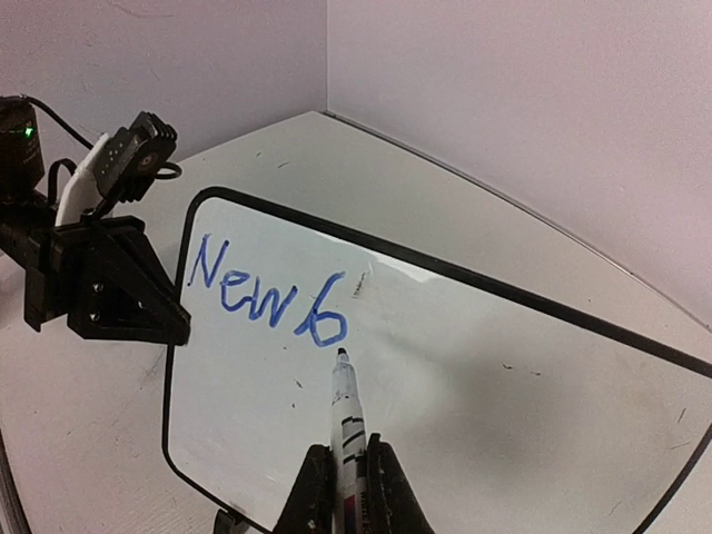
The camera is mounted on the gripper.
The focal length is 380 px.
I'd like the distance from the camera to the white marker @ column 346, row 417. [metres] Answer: 0.101 m.
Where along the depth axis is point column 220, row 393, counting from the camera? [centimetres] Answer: 20.8 cm.
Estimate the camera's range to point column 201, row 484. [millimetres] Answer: 232 mm.
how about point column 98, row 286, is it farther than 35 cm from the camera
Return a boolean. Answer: False
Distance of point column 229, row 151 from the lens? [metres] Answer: 0.646 m.
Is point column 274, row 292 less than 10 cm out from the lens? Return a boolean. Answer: False
